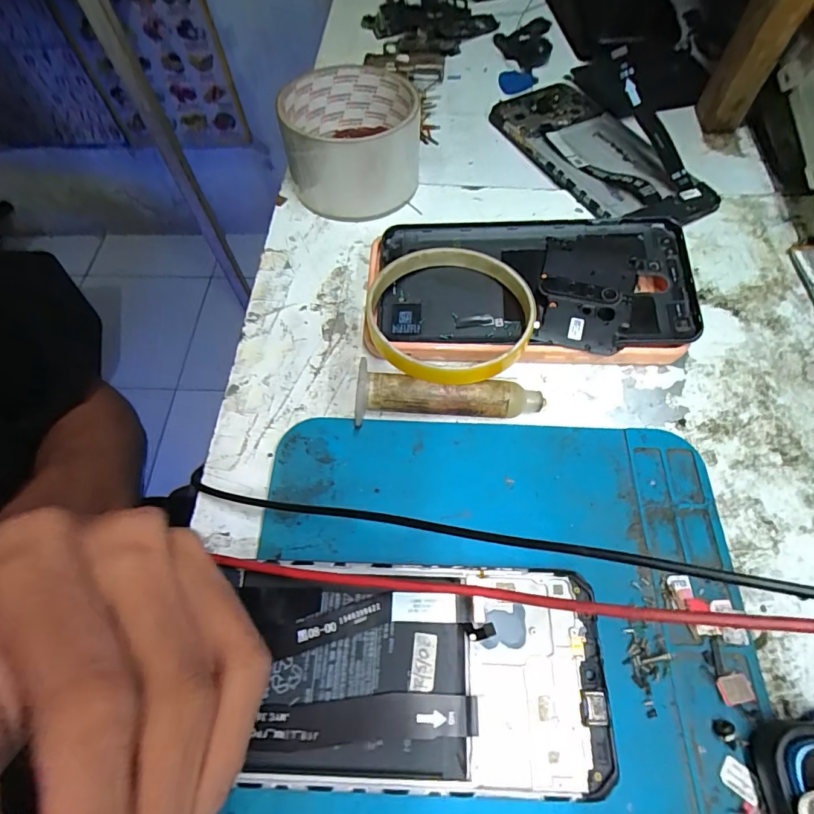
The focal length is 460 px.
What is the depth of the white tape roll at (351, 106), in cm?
28.6
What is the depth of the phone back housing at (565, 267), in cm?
24.2
